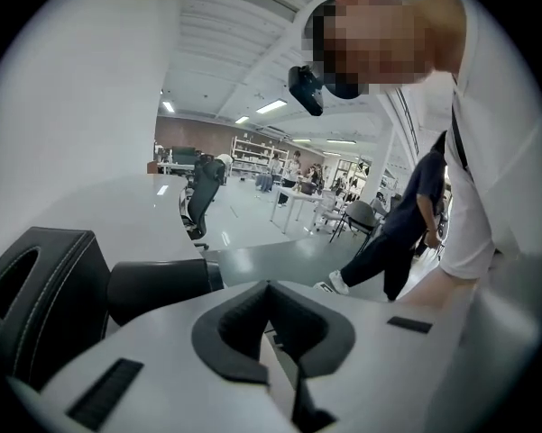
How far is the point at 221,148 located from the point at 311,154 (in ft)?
11.54

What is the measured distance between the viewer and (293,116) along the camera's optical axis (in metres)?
3.57

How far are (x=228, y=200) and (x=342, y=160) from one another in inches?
163.76

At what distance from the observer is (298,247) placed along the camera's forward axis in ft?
5.73

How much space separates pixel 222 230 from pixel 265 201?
210.6cm

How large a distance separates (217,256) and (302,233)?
1885 millimetres

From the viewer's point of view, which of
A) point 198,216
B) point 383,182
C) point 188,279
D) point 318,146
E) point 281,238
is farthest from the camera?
point 318,146

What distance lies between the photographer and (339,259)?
5.576ft

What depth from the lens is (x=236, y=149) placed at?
484.0 cm

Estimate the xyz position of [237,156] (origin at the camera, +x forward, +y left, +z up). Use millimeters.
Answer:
(4970, 1290, 2370)

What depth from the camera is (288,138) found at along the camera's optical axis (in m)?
4.94

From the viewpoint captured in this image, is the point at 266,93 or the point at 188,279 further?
the point at 266,93

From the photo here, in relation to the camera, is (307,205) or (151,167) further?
(307,205)

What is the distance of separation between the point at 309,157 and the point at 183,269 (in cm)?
545.3

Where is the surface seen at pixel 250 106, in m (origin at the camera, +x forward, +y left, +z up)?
(3.486, 0.606, 3.389)

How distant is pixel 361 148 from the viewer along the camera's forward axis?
4.11m

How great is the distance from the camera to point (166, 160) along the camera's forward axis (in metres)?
2.90

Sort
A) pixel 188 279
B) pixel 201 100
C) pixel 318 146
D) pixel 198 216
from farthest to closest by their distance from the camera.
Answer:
pixel 318 146
pixel 201 100
pixel 198 216
pixel 188 279

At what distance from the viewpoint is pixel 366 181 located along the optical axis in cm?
246.6

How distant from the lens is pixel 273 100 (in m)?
2.92

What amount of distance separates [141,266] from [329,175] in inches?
220.75

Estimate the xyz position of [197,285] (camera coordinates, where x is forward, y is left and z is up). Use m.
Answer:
(0.119, 0.074, -0.071)
